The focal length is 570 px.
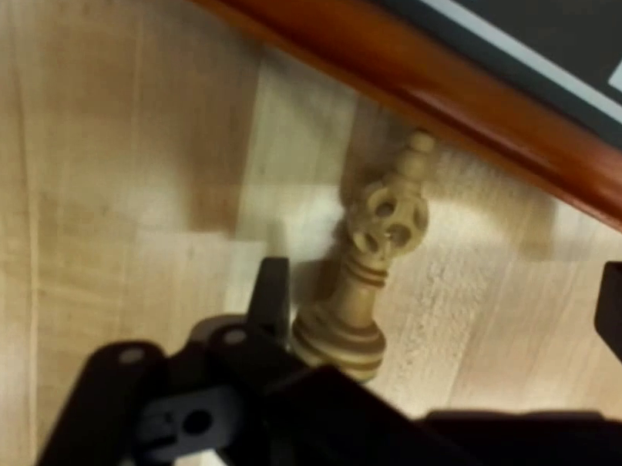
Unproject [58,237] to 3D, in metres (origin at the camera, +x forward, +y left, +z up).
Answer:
(0.160, 0.069, -0.001)

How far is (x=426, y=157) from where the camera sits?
0.145m

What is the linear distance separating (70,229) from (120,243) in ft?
0.044

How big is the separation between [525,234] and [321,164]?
65mm

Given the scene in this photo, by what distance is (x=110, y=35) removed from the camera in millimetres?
139

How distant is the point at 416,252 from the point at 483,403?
64mm

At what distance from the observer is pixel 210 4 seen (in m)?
0.123

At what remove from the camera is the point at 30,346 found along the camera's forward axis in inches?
6.87

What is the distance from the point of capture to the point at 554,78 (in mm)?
126

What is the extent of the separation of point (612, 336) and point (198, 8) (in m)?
0.136

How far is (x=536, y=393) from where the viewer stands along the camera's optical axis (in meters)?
0.190

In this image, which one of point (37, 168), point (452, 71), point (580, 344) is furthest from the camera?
point (580, 344)

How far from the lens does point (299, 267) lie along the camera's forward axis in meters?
0.167

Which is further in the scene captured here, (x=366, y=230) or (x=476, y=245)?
(x=476, y=245)

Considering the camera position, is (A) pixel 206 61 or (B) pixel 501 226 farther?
(B) pixel 501 226

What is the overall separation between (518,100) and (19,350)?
0.158 metres

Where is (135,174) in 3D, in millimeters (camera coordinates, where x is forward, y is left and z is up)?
(154, 47, 16)

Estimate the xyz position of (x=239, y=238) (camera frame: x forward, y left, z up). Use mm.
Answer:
(163, 20, -1)

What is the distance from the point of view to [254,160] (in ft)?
0.503

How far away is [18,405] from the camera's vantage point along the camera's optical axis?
184mm

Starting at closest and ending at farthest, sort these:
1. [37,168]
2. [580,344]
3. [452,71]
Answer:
1. [452,71]
2. [37,168]
3. [580,344]

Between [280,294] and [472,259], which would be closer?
[280,294]
